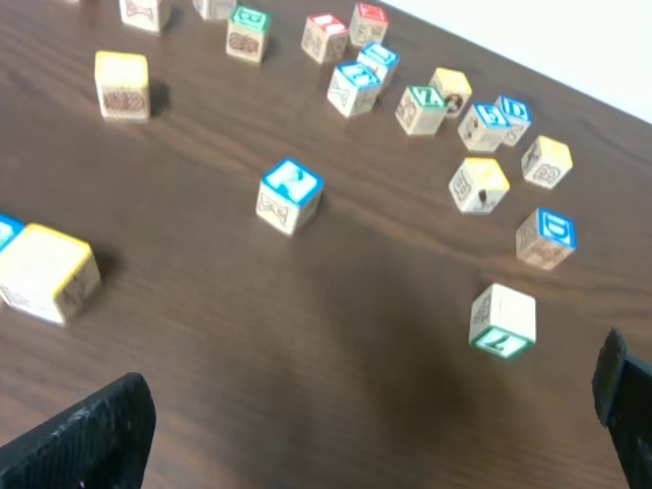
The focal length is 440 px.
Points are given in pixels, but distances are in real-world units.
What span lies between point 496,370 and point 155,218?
0.228 metres

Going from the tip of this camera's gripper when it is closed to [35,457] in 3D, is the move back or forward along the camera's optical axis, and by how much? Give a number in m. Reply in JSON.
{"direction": "back", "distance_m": 0.028}

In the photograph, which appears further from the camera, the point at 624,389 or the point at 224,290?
the point at 224,290

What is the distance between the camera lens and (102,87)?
288 mm

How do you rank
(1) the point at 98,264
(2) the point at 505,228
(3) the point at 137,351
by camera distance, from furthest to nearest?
(2) the point at 505,228 > (1) the point at 98,264 > (3) the point at 137,351

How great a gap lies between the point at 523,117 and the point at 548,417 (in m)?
0.263

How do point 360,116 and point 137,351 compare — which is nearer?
point 137,351

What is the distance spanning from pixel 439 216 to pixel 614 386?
0.842 feet

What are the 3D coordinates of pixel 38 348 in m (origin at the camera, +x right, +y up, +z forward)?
(-0.134, -0.049, 0.217)

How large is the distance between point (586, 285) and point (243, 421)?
0.891ft

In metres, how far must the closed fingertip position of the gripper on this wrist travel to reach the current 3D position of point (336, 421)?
0.144

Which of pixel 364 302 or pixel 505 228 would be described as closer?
pixel 364 302

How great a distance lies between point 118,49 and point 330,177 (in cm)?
19.3

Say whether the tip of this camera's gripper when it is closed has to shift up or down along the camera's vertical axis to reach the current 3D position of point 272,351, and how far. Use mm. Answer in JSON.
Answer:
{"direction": "down", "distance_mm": 23}

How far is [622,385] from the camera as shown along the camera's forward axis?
79 millimetres

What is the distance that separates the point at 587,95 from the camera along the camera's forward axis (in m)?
0.521

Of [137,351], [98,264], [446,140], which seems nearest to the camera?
[137,351]

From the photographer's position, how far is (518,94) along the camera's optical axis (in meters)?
0.477

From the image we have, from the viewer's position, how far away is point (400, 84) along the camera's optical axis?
42.3 centimetres

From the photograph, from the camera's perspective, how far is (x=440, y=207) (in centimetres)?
33.8

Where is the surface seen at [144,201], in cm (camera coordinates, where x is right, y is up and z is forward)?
(-10.9, 2.6, 27.7)

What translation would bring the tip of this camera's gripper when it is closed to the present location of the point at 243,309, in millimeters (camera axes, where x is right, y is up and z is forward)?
(-53, -2, 157)

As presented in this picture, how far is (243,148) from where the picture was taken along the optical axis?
1.058ft

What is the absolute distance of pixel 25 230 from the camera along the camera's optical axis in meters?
0.216

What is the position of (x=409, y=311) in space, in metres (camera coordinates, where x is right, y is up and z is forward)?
(0.053, -0.042, 0.276)

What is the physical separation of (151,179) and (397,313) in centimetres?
17.6

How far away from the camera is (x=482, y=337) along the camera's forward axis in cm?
26.1
